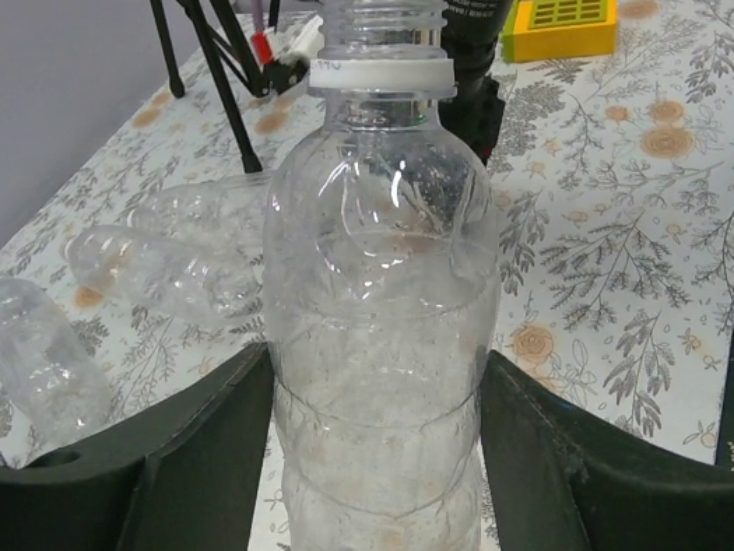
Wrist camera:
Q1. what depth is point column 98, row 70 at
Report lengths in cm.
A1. About 71.4 centimetres.

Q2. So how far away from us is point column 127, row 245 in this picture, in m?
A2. About 0.555 metres.

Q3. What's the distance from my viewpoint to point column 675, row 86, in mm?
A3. About 485 millimetres.

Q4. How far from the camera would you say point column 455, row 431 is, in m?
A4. About 0.129 metres.

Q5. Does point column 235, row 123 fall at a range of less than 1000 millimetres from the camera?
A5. Yes.

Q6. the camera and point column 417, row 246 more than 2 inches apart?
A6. Yes.

